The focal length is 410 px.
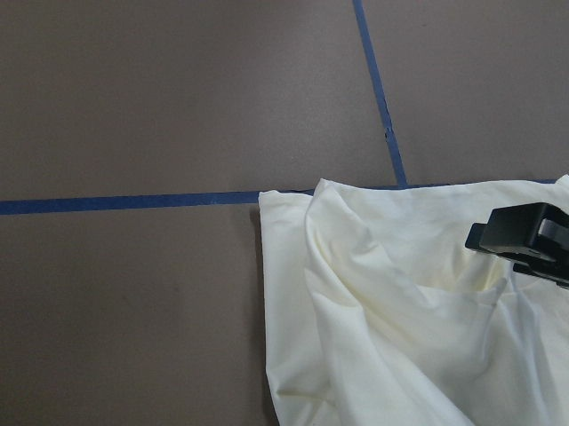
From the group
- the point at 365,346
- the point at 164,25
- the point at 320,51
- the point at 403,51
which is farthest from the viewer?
the point at 403,51

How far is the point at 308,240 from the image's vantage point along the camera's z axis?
0.296m

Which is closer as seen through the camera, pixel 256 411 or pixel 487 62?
pixel 256 411

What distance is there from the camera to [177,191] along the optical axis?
0.316 m

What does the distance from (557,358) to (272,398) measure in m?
0.244

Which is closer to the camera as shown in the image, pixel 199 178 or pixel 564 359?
pixel 199 178

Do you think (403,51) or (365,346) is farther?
(403,51)

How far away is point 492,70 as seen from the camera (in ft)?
1.453

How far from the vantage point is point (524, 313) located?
1.088 feet

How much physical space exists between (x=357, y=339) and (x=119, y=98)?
0.838 feet

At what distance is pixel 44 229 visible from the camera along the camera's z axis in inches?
11.21

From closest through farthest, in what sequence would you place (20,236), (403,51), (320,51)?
(20,236) < (320,51) < (403,51)

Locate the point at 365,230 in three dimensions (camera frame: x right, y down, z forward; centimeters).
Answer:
(5.8, 1.1, 29.8)

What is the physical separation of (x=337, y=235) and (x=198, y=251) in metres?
0.103

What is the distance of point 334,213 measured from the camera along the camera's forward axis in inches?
11.85

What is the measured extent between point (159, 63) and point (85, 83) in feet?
0.200

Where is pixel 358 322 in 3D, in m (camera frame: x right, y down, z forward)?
(0.048, 0.069, 0.267)

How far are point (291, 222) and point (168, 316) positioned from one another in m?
0.112

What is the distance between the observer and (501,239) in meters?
0.256

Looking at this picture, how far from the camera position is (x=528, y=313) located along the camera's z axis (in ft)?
1.099

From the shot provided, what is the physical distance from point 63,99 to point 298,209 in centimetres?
19.9

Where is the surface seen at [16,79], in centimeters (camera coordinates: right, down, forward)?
(-20.4, -10.4, 31.3)

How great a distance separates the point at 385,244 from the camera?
1.096ft
